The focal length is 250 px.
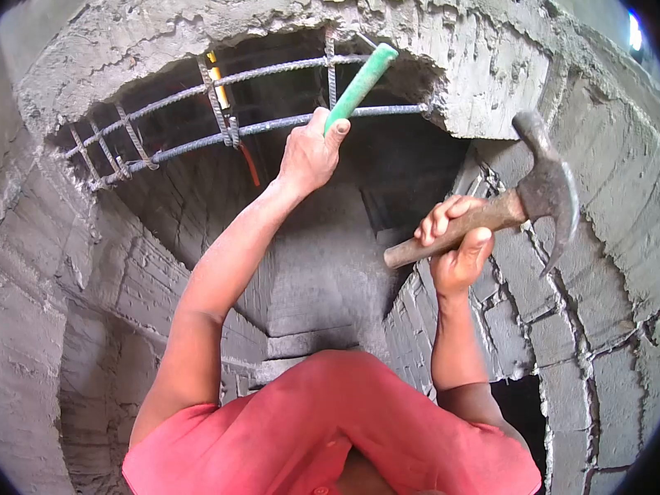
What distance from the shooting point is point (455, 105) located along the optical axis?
1.222ft

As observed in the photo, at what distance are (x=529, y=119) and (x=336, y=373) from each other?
38.4 cm

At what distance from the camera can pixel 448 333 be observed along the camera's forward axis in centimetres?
32.1

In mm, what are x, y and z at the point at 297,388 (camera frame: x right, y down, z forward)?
(-40, 187, 296)

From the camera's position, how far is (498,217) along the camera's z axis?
19.1cm

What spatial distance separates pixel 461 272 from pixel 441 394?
282 millimetres

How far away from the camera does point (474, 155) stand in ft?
2.323

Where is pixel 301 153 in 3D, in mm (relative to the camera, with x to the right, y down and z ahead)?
(-38, -130, 330)

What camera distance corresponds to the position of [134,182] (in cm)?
60.0

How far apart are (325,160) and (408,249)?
0.168 m

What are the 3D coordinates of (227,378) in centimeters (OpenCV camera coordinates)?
(-50.2, 66.2, 106.5)

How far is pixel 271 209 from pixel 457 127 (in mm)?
393

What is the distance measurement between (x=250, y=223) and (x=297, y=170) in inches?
3.88

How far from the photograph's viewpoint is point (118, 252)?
463 millimetres

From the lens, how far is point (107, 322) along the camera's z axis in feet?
1.371

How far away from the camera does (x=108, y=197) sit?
426 mm

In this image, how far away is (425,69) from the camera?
336mm
